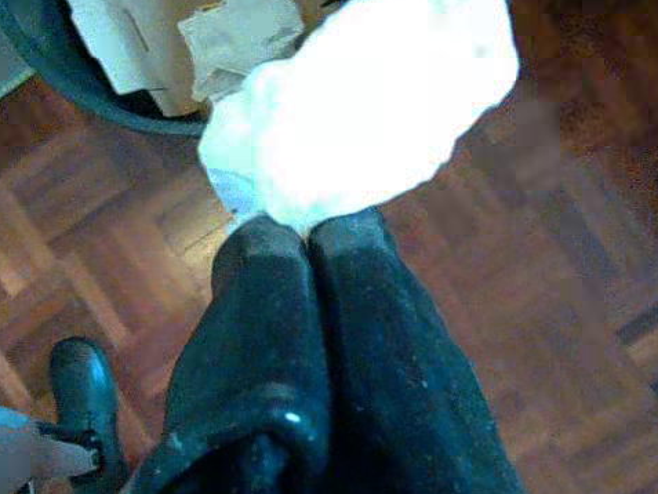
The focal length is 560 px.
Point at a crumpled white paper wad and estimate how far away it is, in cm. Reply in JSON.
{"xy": [364, 95], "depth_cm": 7.9}
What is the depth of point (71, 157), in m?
0.670
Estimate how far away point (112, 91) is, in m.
0.504
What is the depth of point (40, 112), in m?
0.668
